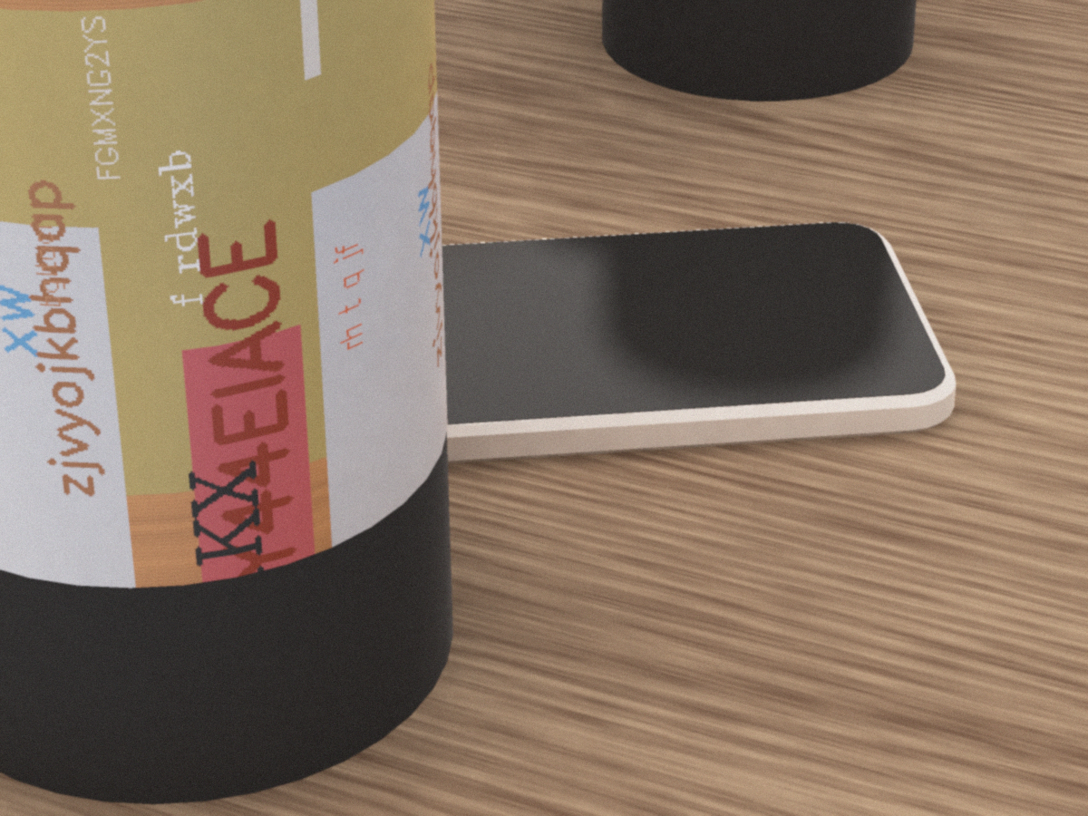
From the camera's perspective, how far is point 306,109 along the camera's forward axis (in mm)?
358

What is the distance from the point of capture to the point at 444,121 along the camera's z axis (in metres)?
0.618

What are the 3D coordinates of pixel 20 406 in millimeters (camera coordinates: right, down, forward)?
(-73, 0, 372)

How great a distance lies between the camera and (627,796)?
40.7 cm

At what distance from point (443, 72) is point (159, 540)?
280mm

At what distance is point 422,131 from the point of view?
38.4 centimetres

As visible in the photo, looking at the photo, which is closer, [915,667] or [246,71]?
[246,71]

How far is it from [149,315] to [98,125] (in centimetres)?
2.9

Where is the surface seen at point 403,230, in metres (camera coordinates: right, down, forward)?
(-0.020, -0.025, 0.384)

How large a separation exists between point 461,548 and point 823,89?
20.5 centimetres

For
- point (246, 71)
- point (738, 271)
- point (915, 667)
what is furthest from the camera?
point (738, 271)

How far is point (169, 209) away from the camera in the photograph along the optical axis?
0.356 metres

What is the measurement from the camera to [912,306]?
52.2 cm

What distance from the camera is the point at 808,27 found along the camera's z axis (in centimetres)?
61.7

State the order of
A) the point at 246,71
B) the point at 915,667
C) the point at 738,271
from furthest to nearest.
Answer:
the point at 738,271, the point at 915,667, the point at 246,71

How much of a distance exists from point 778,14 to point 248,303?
0.905 feet

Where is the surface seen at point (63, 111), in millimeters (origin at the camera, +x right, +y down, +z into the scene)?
(-62, -39, 347)

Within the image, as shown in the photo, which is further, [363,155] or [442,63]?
[442,63]

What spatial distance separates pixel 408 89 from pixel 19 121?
5.7cm

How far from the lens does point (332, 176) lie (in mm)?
366

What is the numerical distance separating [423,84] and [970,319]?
0.186m

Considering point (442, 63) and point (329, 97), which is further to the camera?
point (442, 63)

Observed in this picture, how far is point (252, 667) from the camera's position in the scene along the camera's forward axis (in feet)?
1.301
